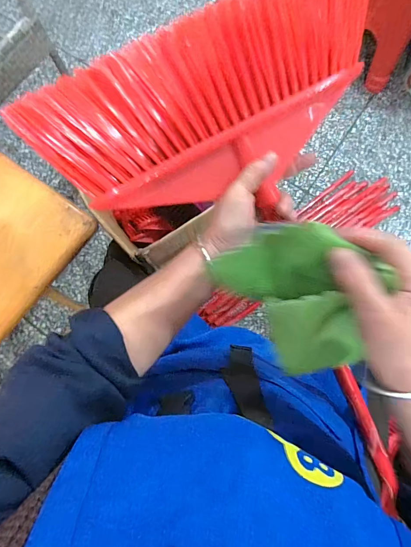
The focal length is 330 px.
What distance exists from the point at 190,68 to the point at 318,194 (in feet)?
3.254

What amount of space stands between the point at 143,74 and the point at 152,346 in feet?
0.831

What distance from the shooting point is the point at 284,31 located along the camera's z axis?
293mm

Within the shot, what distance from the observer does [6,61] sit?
0.933 m

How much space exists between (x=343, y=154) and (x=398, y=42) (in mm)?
420

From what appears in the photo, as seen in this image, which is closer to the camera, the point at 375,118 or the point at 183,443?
the point at 183,443

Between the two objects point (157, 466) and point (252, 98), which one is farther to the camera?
point (252, 98)

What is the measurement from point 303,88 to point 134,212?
71.6cm

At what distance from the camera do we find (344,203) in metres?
1.129

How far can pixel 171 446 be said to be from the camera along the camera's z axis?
8.69 inches

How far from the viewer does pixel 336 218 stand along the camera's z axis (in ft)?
3.648

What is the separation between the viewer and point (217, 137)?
0.305 metres

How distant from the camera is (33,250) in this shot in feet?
1.412

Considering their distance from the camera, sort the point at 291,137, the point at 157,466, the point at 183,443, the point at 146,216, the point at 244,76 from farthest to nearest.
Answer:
the point at 146,216, the point at 291,137, the point at 244,76, the point at 183,443, the point at 157,466

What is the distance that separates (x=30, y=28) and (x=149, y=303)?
1.070 m

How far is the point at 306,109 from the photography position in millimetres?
329

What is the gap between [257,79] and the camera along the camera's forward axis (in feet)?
0.979

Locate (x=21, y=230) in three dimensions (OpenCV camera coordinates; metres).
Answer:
(-0.245, -0.059, 0.440)

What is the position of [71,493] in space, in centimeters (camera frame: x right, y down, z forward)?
(-7.0, 11.5, 17.9)

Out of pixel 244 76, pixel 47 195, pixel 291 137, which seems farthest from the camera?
pixel 47 195

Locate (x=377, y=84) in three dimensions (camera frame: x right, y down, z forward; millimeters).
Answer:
(678, -746, 1229)

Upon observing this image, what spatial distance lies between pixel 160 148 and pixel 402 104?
4.490 feet

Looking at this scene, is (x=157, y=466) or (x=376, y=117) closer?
(x=157, y=466)
